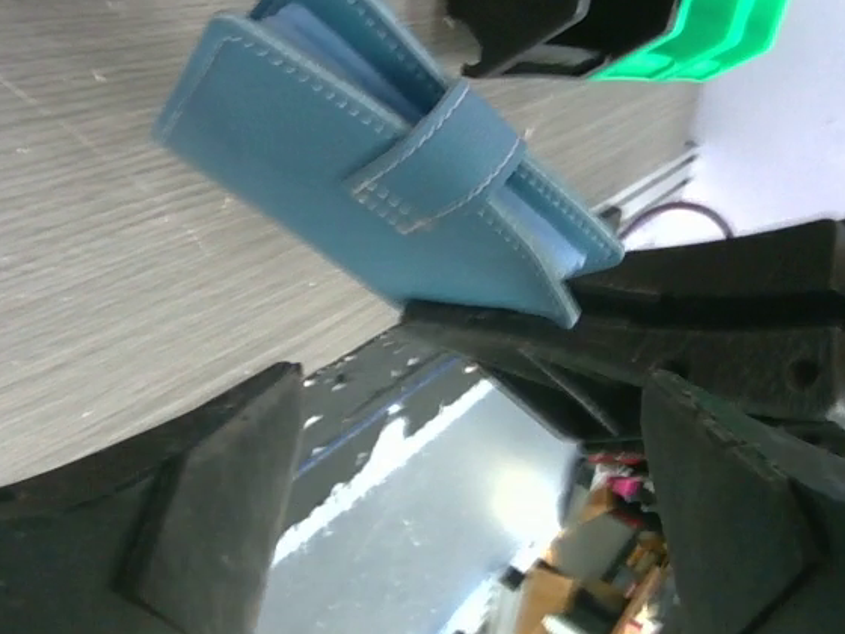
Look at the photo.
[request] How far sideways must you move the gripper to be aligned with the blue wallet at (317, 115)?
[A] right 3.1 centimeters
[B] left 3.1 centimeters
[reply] [B]
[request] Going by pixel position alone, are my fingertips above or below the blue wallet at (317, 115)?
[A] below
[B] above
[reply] [A]
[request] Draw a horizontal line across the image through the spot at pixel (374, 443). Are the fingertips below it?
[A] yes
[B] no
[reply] [B]
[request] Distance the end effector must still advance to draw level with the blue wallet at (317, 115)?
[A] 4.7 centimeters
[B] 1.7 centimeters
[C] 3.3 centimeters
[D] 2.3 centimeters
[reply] [C]
